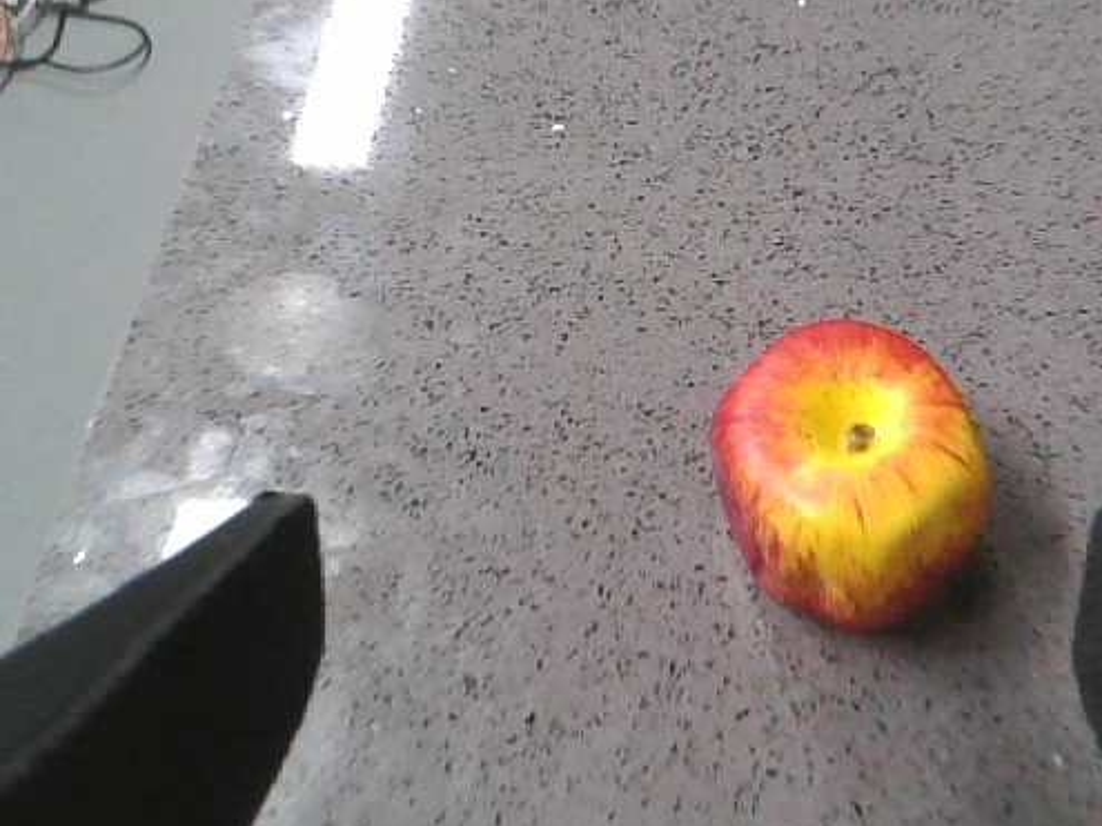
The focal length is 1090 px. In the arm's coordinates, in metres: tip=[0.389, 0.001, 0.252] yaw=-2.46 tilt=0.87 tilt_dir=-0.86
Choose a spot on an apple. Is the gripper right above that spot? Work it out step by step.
Apple: pixel (849, 455)
Where the gripper would land: (715, 769)
Error right in the image ≈ 0.032 m
Error up in the image ≈ 0.064 m
Image right, in the arm's axes = (cos(yaw), sin(yaw)) = (cos(-2.46), sin(-2.46)) = (-0.777, -0.630)
Image up, in the arm's axes = (-sin(yaw), cos(yaw)) = (0.630, -0.777)
Move = error right × image right + error up × image up = 0.032 × (-0.777, -0.630) + 0.064 × (0.630, -0.777) = (0.015, -0.070) m
Target = tip + move = (0.389, 0.001) + (0.015, -0.070) = (0.404, -0.069) m
Length of the move = √(0.015² + (-0.070)²) = 0.072 m
Lined up (within 0.02 m)? 0.072 ≥ 0.02, so no
